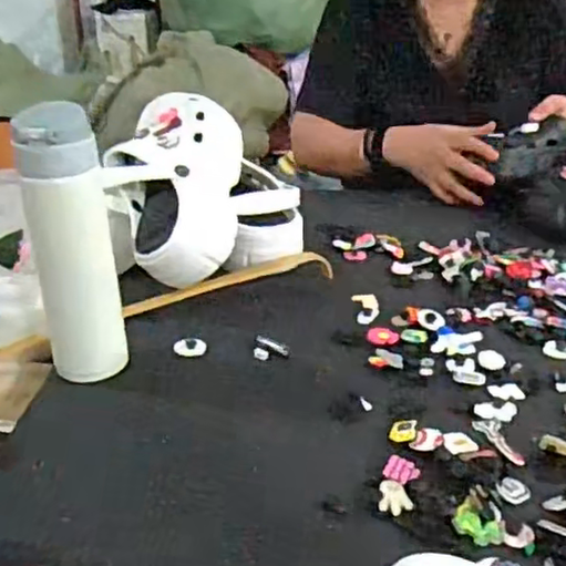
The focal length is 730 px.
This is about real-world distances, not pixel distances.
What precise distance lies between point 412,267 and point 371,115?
48.9 cm

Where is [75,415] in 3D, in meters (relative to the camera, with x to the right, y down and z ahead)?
(-0.169, 0.109, 0.592)

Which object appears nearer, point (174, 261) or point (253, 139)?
point (174, 261)

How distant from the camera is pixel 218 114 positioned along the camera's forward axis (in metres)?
0.804

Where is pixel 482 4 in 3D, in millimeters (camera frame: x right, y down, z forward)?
(318, -444, 1171)

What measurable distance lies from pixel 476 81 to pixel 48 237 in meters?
0.827

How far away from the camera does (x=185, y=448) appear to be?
24.05 inches

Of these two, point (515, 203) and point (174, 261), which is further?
point (515, 203)

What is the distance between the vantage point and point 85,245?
0.593 meters

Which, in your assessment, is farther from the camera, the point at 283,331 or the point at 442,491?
the point at 283,331

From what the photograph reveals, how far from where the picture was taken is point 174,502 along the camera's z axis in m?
0.579

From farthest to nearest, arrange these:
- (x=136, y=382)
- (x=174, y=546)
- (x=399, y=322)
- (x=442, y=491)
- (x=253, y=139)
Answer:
(x=253, y=139)
(x=399, y=322)
(x=136, y=382)
(x=174, y=546)
(x=442, y=491)

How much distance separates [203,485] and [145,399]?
92mm

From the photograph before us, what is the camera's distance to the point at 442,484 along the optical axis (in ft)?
1.639

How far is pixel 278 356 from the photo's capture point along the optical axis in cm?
66.2

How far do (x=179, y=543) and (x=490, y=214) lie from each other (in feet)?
2.047

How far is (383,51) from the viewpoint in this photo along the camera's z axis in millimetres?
1186

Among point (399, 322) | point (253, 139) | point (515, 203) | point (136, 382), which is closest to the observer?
point (136, 382)

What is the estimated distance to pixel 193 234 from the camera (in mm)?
701

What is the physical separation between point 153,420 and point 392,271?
331 millimetres

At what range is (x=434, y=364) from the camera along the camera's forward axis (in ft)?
2.091

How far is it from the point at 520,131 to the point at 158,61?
4.674 ft

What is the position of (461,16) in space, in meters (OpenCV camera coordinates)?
(0.282, -0.422, 1.158)
